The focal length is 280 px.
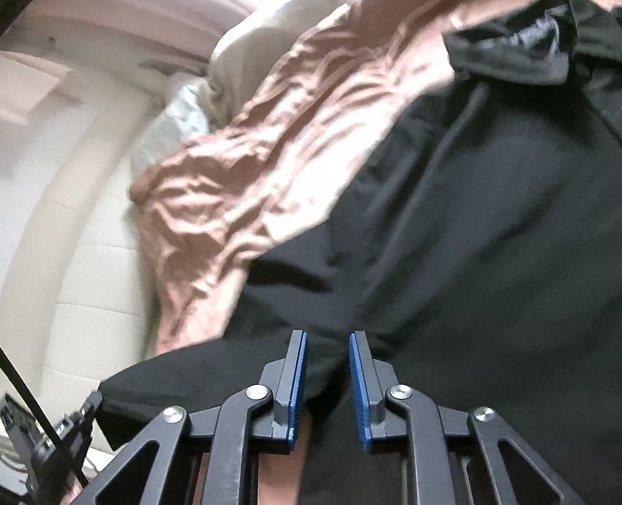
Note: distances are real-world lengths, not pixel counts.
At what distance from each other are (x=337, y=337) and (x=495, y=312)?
0.11 metres

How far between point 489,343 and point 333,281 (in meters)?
0.12

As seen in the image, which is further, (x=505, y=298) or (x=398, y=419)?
(x=505, y=298)

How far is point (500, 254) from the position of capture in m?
0.13

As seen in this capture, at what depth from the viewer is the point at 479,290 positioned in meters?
0.13

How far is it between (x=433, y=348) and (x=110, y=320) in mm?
861

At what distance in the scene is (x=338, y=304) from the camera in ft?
0.66

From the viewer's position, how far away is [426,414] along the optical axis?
0.201 feet

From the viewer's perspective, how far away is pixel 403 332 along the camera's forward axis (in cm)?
15.9

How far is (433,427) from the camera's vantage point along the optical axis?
5.6cm

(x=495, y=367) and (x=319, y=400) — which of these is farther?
(x=319, y=400)

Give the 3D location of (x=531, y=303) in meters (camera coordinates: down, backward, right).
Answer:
(0.024, -0.108, 0.110)

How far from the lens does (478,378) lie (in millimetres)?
111

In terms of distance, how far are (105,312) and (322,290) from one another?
2.589 ft

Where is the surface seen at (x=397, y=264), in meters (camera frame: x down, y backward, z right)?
(0.007, -0.176, 0.055)

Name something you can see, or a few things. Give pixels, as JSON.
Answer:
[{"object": "large black button-up shirt", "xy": [513, 216]}]

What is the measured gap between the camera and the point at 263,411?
0.07 meters

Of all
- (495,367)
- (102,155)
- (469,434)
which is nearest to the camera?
(469,434)
